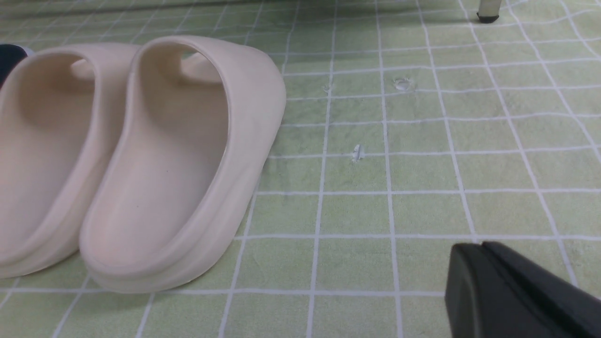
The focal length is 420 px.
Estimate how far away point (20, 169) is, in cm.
32.8
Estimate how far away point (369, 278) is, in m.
0.254
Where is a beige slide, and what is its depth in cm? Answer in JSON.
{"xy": [205, 104], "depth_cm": 37.2}
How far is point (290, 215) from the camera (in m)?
0.298
